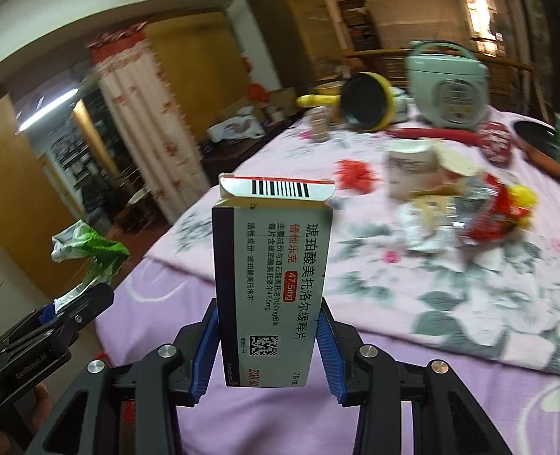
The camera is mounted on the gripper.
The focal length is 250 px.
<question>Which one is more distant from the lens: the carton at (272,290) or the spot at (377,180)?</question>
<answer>The spot at (377,180), by depth.</answer>
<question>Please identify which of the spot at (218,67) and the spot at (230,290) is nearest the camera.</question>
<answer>The spot at (230,290).</answer>
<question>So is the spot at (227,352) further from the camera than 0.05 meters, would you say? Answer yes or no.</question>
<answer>yes</answer>
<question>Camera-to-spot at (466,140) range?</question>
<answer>The depth is 0.364 meters.</answer>
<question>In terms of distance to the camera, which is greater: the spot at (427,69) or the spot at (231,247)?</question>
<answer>The spot at (427,69) sits farther back.</answer>
